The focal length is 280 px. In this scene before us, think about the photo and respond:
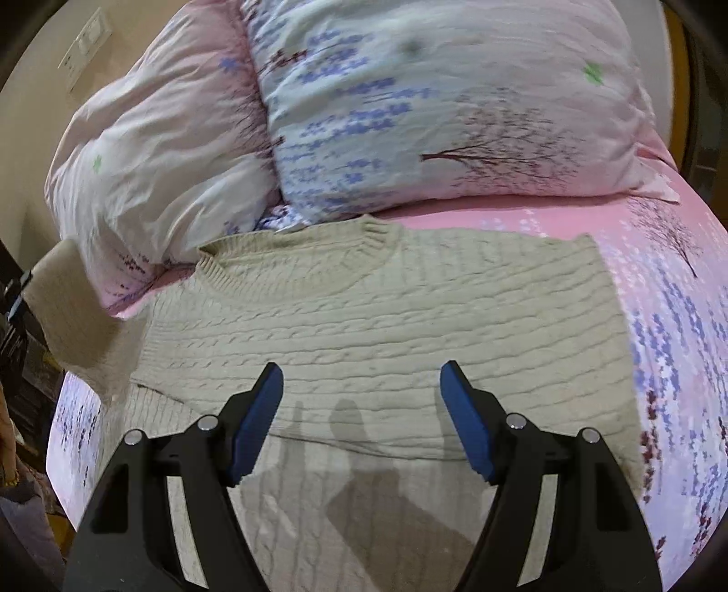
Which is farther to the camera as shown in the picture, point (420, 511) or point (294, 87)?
point (294, 87)

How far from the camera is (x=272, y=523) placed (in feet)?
0.377

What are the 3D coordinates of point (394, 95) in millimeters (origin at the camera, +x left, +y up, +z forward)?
(-23, 149, 166)

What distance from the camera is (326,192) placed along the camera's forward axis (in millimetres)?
236

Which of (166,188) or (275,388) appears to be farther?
(166,188)

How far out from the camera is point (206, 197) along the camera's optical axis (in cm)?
24.5

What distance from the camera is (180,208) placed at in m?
0.246

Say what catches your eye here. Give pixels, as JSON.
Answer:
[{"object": "pink floral bedsheet", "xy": [674, 292]}, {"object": "beige cable-knit sweater", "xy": [387, 328]}]

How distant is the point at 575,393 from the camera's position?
0.109m

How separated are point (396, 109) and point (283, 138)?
0.361 ft

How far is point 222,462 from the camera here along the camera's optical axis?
0.196 ft

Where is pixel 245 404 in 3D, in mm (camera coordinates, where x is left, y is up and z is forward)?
(39, -36, 83)

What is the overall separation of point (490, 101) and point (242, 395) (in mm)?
230

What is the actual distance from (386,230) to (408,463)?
17.1 cm

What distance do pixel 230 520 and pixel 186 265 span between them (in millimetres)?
353

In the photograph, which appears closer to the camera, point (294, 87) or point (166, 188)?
point (294, 87)

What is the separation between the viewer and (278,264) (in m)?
0.250

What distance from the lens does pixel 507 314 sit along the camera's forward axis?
0.499 feet
